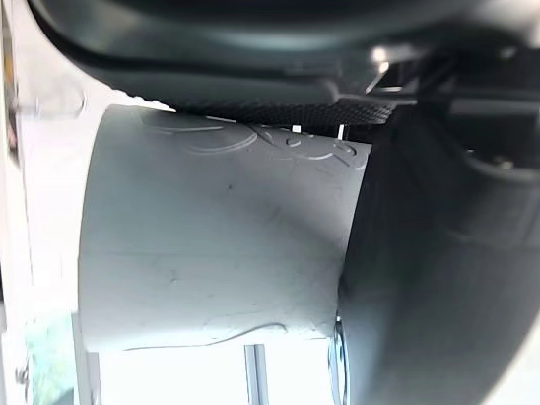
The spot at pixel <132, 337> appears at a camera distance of 73 mm.
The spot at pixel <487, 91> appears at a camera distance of 43 mm.
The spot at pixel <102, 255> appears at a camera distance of 68 mm.
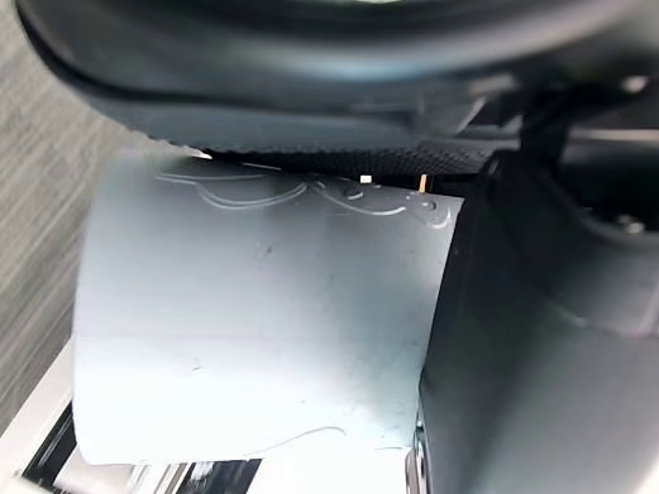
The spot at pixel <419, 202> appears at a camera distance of 89 mm.
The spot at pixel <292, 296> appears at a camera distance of 75 mm.
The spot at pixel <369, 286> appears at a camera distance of 78 mm.
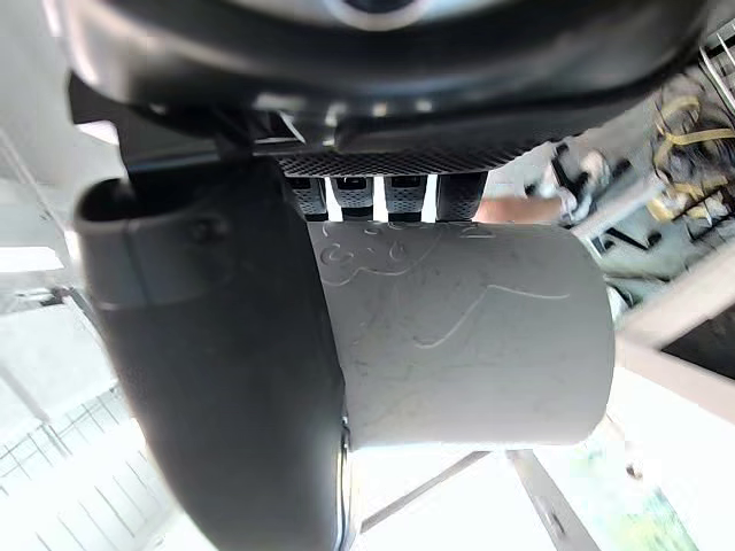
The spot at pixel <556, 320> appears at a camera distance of 84 mm.
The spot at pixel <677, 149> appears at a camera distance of 1016 mm.
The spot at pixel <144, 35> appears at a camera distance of 39 mm.
